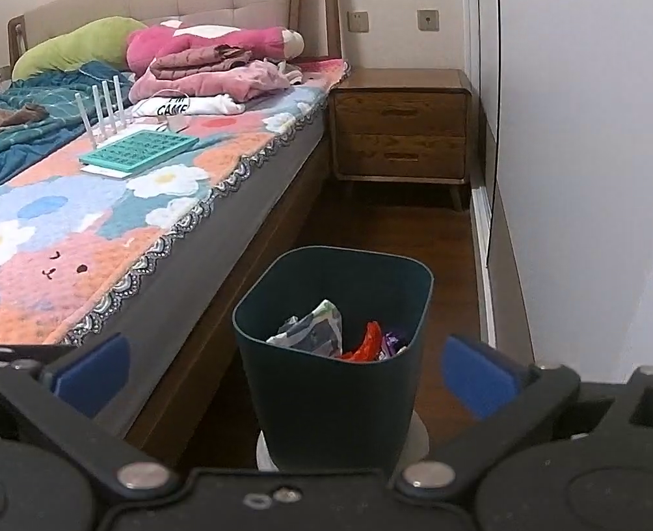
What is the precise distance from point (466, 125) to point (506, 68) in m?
0.625

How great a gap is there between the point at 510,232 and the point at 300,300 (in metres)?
0.448

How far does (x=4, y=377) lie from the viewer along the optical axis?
7.5 cm

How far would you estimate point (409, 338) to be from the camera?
68.5 cm

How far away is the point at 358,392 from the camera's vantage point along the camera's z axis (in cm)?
50.8

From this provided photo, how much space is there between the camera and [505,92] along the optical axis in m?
0.944

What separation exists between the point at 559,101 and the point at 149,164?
0.765 m

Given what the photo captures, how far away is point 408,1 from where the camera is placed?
1.662m

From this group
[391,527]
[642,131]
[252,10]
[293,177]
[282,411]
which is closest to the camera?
[391,527]

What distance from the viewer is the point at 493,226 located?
1.141 metres

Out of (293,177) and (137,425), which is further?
(293,177)

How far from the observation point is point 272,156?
3.615 ft

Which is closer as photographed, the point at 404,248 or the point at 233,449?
the point at 233,449

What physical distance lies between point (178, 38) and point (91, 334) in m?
1.321

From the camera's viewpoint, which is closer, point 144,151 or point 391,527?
point 391,527

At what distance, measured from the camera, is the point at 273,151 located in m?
1.093

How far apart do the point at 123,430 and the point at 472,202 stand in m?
1.348

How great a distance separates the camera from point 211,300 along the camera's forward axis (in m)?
0.881

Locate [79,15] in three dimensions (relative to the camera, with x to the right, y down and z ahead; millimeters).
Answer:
(-1139, -1150, 1822)

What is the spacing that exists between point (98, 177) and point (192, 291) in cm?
34.6

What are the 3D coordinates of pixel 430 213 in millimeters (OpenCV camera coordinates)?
(370, -179, 1683)

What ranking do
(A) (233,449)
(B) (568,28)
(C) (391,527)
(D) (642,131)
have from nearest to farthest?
(C) (391,527), (D) (642,131), (B) (568,28), (A) (233,449)

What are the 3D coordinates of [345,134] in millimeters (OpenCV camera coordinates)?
(68, -446, 1615)
